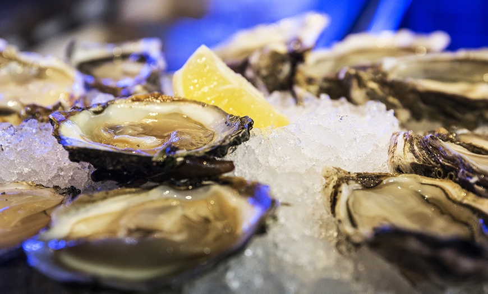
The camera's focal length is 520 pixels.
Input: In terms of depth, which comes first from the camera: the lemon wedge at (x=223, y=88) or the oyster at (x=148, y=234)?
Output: the oyster
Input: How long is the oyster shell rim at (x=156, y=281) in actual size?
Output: 7.9 cm
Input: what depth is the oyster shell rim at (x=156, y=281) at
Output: 15.9 cm
